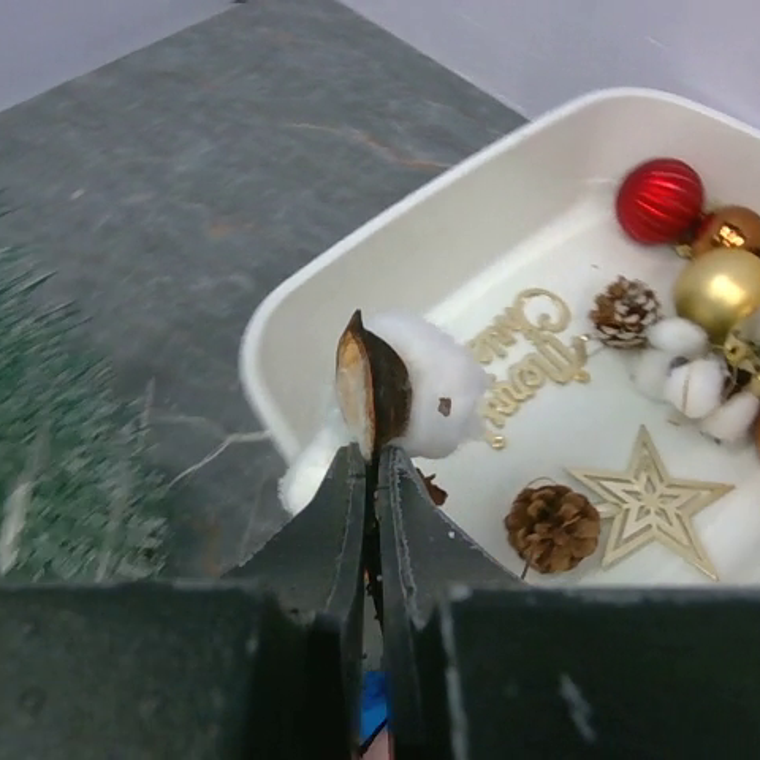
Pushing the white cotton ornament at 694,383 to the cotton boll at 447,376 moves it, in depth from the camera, closer
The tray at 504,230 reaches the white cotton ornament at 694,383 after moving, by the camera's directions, 85mm to the right, 104mm down and 99mm back.
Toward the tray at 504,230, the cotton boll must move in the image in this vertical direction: up.
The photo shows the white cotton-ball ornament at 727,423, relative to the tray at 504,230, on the right.
